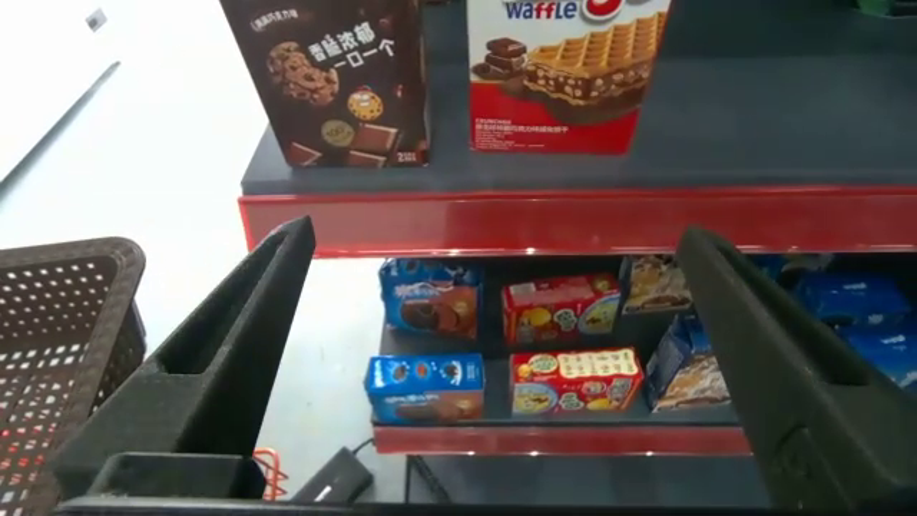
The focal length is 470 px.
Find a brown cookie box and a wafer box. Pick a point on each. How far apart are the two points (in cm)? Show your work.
Brown cookie box: at (333, 50), depth ≈ 22.7 cm
Wafer box: at (562, 55), depth ≈ 23.4 cm
Difference in the image plane ≈ 11.3 cm
Depth difference = 23.4 − 22.7 = 0.7 cm
Distance = √(difference in the image plane² + depth difference²) = √(11.3² + 0.7²) = 11.3 cm
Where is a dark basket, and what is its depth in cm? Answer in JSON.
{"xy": [72, 328], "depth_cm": 35.5}
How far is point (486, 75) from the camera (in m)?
0.25
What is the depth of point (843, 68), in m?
0.34
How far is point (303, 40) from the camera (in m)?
0.22
